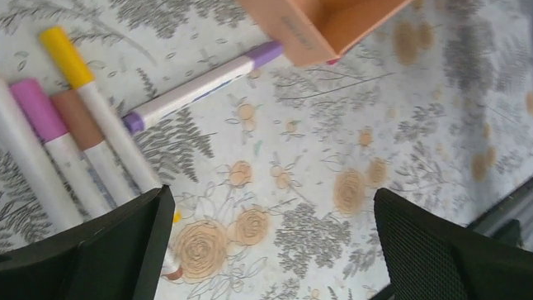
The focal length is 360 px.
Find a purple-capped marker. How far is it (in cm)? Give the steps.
Position in the image: (33, 101)
Opposite edges: (50, 154), (73, 140)
Span in the image = sqrt((73 - 50)^2 + (154 - 140)^2) = 27 px
True span ≈ 1.3 cm
Distance from the camera = focal length * true span / span in the image = 360 * 1.3 / 27 = 17.3 cm
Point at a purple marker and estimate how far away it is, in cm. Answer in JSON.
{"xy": [144, 117], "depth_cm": 19.9}
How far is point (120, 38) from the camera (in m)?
0.202
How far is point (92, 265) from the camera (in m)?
0.084
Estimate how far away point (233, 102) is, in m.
0.246
